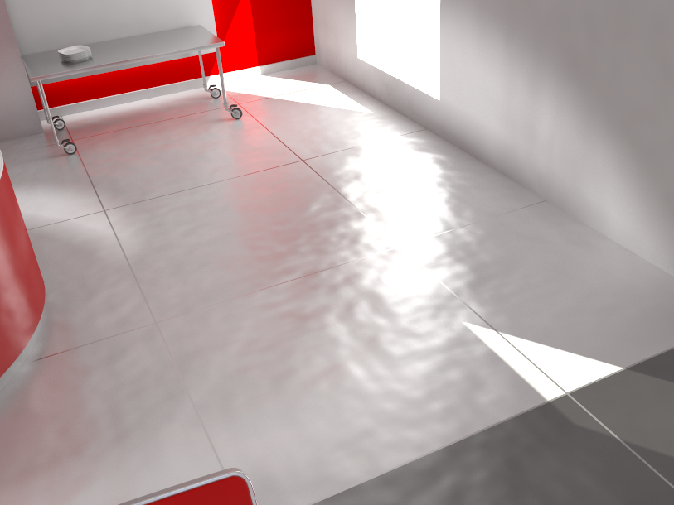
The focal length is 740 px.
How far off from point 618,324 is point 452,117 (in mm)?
2436

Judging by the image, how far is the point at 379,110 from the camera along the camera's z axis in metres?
6.43

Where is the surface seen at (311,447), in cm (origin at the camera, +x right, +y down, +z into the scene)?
(-11, 82, 310)

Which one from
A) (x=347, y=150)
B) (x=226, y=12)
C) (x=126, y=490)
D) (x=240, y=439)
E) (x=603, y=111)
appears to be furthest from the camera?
(x=226, y=12)

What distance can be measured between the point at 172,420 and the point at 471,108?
3201 millimetres

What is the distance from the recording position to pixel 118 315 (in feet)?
13.2

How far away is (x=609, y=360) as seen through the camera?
11.3 feet

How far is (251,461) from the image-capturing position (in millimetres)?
3056

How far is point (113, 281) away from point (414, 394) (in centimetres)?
199

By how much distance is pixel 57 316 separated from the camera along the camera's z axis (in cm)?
406

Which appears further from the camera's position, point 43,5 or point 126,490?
point 43,5

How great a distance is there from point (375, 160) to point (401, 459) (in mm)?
2966

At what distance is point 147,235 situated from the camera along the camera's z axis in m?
4.77

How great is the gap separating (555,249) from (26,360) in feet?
9.70

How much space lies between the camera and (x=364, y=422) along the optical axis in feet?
10.5

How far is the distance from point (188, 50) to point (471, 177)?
2575 mm

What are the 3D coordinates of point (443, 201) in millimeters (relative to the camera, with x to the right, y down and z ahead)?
(709, -340, 4902)

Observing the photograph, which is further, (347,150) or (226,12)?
(226,12)

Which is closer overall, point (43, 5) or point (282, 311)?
point (282, 311)

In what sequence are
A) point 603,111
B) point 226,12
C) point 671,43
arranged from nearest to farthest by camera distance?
1. point 671,43
2. point 603,111
3. point 226,12

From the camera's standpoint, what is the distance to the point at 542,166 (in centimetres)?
476

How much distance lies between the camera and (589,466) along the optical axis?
291cm

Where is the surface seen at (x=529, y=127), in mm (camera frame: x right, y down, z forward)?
(1251, -816, 4768)
